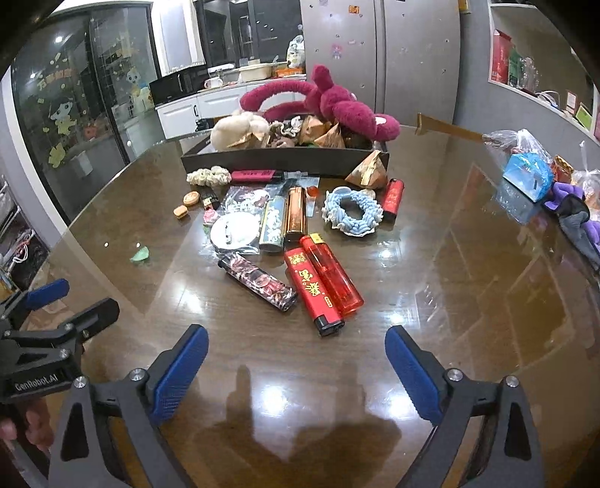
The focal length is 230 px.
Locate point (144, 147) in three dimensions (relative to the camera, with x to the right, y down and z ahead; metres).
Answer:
(-1.440, -1.066, 1.662)

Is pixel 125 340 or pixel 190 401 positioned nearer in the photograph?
pixel 190 401

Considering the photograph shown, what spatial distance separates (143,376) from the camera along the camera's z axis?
0.205ft

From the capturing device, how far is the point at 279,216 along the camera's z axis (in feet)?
0.762

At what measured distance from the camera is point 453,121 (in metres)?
1.010

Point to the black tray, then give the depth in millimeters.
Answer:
[285,160], 292 millimeters

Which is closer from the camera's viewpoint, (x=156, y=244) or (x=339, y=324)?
(x=339, y=324)

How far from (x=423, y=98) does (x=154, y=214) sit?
1418 millimetres

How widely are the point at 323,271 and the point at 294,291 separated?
28mm

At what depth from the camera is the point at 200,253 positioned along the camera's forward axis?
0.227 meters

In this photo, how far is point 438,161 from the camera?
0.343 m

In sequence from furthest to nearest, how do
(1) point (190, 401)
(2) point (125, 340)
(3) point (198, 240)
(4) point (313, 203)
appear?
(4) point (313, 203) → (3) point (198, 240) → (2) point (125, 340) → (1) point (190, 401)

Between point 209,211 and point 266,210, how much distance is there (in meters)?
0.073

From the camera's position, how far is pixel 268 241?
20.6 cm

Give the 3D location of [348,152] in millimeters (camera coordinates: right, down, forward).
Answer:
(68, -135, 265)

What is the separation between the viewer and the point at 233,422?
12.3 centimetres

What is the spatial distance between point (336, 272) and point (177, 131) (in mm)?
2166

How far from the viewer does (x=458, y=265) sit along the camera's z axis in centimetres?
19.0
